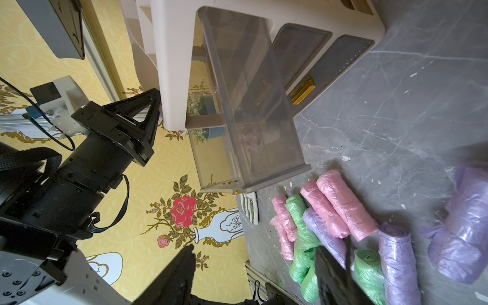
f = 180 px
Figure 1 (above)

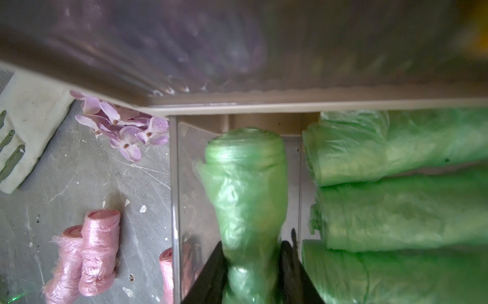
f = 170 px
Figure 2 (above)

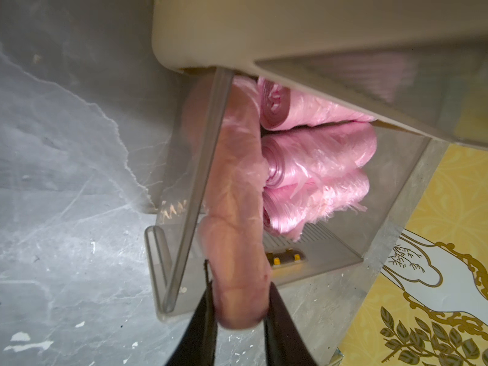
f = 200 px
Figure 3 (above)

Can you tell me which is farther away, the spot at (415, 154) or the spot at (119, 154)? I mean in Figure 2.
the spot at (119, 154)
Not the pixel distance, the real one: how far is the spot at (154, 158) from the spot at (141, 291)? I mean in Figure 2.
186 millimeters
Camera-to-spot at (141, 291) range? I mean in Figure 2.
254 millimeters
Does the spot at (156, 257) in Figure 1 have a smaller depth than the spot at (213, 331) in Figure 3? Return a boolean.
false
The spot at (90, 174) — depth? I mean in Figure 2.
279 millimeters
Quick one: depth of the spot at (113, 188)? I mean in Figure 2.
269 millimeters
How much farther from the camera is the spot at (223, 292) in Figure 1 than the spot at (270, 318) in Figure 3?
721 millimeters
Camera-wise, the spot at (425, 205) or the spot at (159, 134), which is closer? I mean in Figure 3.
the spot at (159, 134)
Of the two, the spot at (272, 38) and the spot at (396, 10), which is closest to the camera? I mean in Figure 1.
the spot at (272, 38)
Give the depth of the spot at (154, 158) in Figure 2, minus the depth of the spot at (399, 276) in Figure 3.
-256 millimeters
